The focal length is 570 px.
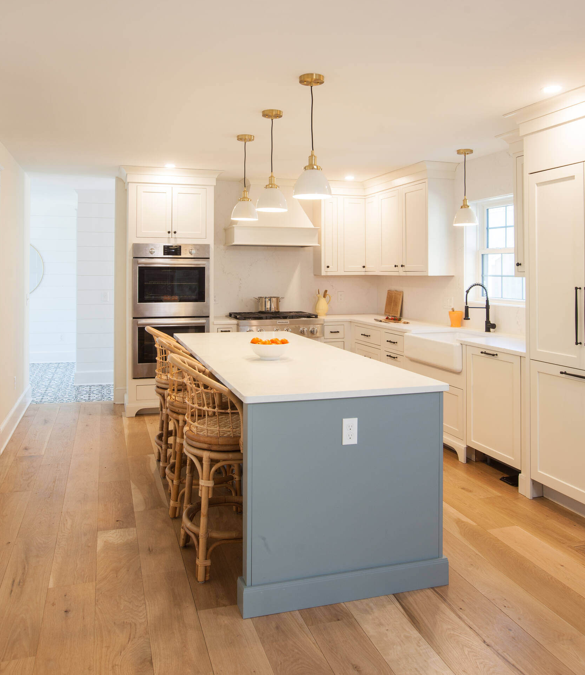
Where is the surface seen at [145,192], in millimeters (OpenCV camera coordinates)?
(-1411, -1396, 5437)

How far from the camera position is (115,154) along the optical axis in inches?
190

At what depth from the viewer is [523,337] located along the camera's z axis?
4464 mm

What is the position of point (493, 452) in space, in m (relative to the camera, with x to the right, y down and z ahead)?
(1.36, 0.78, 3.92)

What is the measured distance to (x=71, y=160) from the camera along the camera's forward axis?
5.17m

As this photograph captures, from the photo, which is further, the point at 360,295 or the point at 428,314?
the point at 360,295

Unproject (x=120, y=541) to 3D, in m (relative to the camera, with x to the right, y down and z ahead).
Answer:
(-0.87, 1.03, 2.91)

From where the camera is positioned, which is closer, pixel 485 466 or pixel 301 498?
pixel 301 498

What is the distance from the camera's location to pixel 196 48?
8.37ft

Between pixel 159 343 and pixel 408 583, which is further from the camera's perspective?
pixel 159 343

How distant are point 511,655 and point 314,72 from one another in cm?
266

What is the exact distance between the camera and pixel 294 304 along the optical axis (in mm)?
6482

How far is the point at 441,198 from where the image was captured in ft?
17.0

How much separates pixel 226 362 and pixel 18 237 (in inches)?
133

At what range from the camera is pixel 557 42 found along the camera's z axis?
2498mm

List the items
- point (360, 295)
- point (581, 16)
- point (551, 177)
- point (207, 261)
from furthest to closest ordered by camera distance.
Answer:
point (360, 295) → point (207, 261) → point (551, 177) → point (581, 16)

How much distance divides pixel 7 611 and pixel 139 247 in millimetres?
3685

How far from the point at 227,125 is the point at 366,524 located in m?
2.75

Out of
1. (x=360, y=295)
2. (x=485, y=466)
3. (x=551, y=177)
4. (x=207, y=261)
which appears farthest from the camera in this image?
(x=360, y=295)

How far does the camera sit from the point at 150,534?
3012 millimetres

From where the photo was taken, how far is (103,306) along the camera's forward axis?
7.44 m

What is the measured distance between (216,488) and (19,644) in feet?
5.64

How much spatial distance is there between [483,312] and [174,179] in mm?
3144
